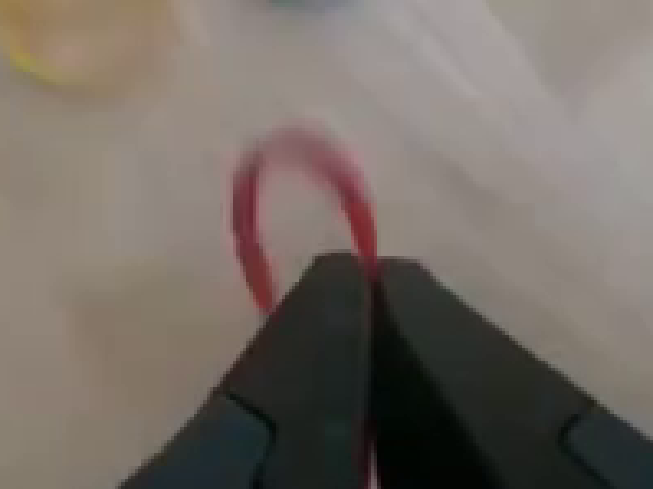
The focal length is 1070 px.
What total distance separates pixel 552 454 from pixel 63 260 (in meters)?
0.143

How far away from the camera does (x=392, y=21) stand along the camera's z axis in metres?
0.189

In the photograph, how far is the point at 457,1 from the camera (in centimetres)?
18.8

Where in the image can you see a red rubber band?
[306,218]

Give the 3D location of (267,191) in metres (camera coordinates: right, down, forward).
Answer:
(-0.011, -0.010, 0.192)

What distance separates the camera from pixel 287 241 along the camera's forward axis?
19.2 centimetres

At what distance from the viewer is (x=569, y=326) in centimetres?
18.6

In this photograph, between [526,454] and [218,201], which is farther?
[218,201]

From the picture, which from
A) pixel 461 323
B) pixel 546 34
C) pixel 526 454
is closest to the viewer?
pixel 526 454

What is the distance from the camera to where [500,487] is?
0.067m

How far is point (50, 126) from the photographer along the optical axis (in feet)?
0.646

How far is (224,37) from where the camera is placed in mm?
193

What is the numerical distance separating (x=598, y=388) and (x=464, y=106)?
2.08 inches

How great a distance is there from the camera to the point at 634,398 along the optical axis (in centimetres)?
18.4

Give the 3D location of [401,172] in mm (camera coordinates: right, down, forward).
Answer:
(13, -13, 189)

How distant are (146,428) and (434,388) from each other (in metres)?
0.123

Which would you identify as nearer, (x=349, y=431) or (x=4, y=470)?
(x=349, y=431)
